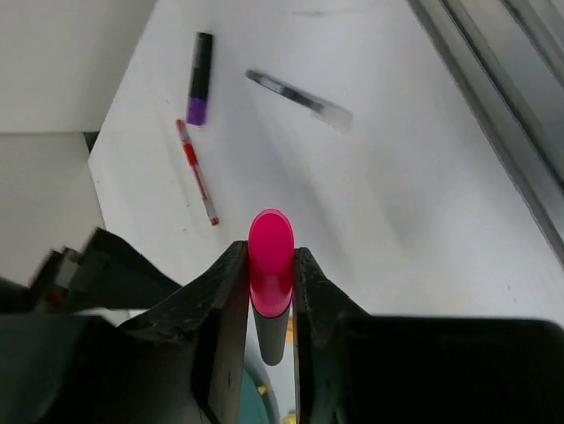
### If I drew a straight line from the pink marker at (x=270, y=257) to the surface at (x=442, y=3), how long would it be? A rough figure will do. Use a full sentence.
Between the pink marker at (x=270, y=257) and the surface at (x=442, y=3), the distance is 231 millimetres.

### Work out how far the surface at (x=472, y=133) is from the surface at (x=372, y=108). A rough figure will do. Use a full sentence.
Between the surface at (x=472, y=133) and the surface at (x=372, y=108), the distance is 81 millimetres.

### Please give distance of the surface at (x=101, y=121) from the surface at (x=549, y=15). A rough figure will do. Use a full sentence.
The distance from the surface at (x=101, y=121) to the surface at (x=549, y=15) is 826 millimetres.

